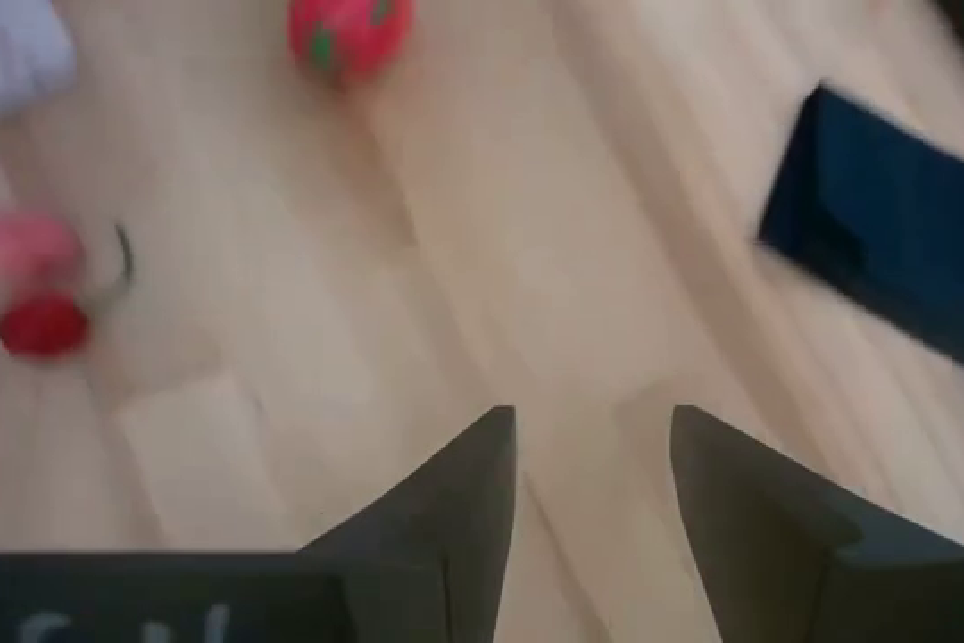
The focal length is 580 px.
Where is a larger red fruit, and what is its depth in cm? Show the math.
Location: (347, 33)
Edge pixels: (290, 40), (402, 40)
Span in the image = 402 - 290 = 112 px
Physical span: about 5.0 cm
Distance = focal length * physical span / span in the image = 580 * 5.0 / 112 = 25.9 cm
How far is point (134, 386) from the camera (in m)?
0.225
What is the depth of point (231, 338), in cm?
23.8
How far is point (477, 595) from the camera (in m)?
0.071
